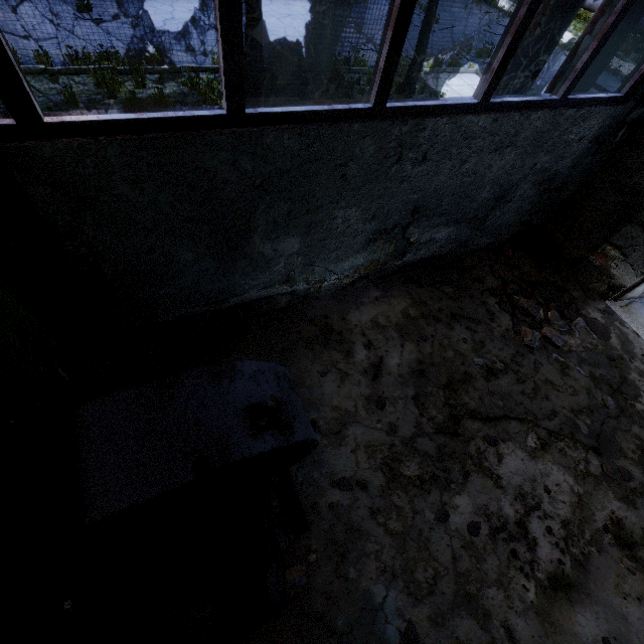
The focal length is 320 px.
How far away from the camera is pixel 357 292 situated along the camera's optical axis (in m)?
5.24

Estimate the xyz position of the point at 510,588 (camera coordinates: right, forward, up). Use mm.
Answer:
(1975, 3371, -2786)

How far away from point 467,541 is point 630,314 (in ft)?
18.6

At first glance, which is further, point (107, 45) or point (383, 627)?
point (107, 45)

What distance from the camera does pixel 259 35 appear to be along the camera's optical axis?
7059 millimetres

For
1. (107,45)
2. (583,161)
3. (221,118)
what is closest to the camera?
(221,118)

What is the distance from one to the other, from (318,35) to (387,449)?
47.0ft

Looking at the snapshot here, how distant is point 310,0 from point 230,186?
16869mm

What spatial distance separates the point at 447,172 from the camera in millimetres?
3965

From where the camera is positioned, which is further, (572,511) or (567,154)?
(567,154)

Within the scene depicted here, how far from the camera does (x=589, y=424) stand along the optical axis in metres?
4.59

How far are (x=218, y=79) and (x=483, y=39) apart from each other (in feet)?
45.1

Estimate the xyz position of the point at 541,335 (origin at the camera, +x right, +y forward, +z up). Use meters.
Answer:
(3.64, 5.34, -0.23)

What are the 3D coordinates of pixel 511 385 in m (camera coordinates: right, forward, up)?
(2.79, 4.73, -0.94)

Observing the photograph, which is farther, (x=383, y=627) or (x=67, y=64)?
(x=67, y=64)

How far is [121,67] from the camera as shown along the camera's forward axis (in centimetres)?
788

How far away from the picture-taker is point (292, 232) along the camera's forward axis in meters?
3.67

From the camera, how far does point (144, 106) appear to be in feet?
23.6

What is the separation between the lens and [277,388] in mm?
2373

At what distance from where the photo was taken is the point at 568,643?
10.5ft

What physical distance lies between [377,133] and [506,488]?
4.28 meters

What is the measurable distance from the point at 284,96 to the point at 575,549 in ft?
35.6

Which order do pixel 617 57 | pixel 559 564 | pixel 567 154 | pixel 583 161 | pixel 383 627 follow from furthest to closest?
pixel 617 57, pixel 583 161, pixel 567 154, pixel 559 564, pixel 383 627
